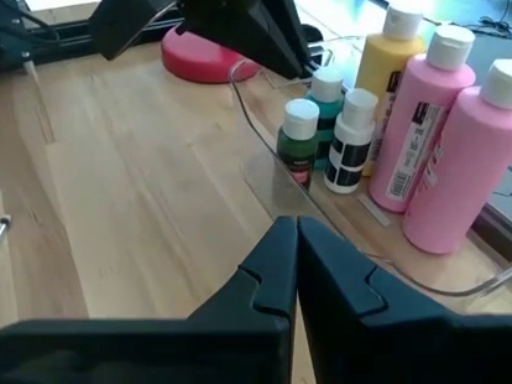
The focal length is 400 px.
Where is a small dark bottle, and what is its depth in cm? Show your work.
Position in the image: (297, 141)
Opposite edges: (292, 175), (304, 99)
Apparent size = √((304 - 292)² + (175 - 99)²) = 77 px
Actual size ≈ 6.4 cm
Distance = focal length · actual size / apparent size = 400 · 6.4 / 77 = 33.2 cm
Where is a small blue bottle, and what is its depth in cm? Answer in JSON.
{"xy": [324, 93], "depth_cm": 34.9}
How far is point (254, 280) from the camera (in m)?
0.067
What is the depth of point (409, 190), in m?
0.342
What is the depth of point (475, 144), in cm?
25.8
